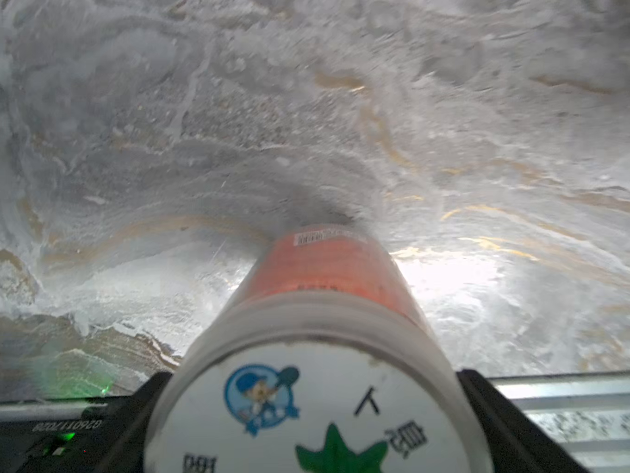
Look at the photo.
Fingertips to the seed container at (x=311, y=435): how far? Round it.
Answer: 4 cm
